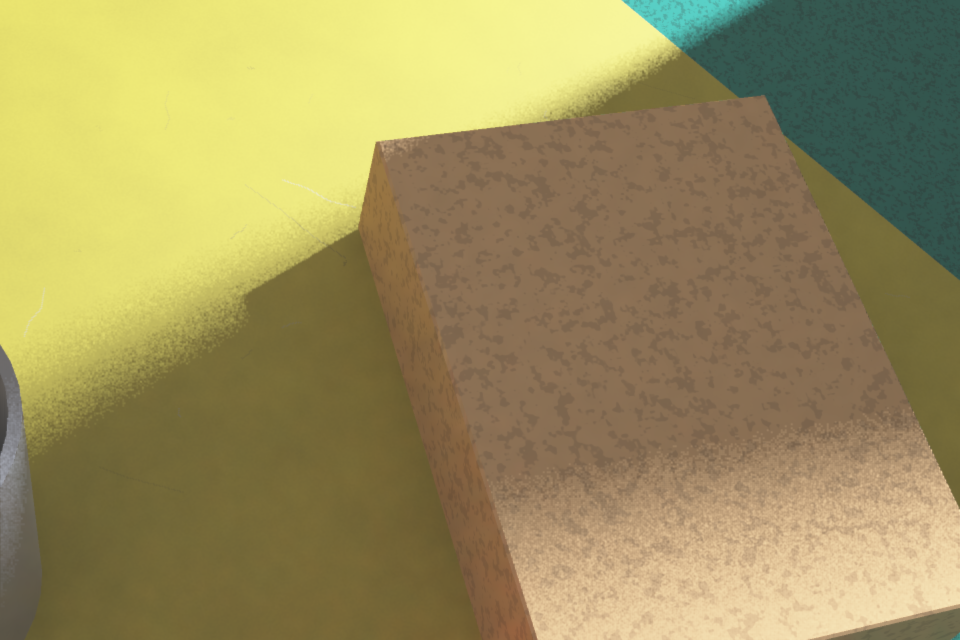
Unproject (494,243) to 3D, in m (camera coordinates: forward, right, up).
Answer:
(0.451, 0.004, 0.022)

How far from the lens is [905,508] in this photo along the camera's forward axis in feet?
1.41

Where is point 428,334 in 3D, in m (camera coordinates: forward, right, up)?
(0.441, -0.014, -0.004)

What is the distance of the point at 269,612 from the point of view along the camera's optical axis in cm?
42.9

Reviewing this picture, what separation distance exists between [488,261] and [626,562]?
0.313 feet

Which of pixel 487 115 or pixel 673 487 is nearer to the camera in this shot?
pixel 673 487

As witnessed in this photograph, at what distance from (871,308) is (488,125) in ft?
0.46

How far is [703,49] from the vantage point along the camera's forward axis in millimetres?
571

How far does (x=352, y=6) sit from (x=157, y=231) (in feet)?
0.38

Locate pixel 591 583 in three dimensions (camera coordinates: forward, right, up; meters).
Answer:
(0.401, 0.028, -0.067)

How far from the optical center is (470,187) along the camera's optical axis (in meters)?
0.46

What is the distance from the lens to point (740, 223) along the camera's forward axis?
47.2 cm

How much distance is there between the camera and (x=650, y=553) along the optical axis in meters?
0.41

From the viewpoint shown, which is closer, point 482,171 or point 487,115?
point 482,171

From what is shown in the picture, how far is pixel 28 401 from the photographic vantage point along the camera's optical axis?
1.473 feet

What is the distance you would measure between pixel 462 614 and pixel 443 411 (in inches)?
2.22

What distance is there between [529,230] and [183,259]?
0.11 meters

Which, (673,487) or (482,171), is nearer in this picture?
(673,487)

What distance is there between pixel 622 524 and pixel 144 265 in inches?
6.65

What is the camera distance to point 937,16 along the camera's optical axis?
1.976 ft

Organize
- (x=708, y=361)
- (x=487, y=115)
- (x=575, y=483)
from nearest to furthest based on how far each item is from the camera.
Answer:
(x=575, y=483)
(x=708, y=361)
(x=487, y=115)

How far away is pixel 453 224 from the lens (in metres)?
0.45

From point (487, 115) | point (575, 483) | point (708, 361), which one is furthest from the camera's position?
point (487, 115)
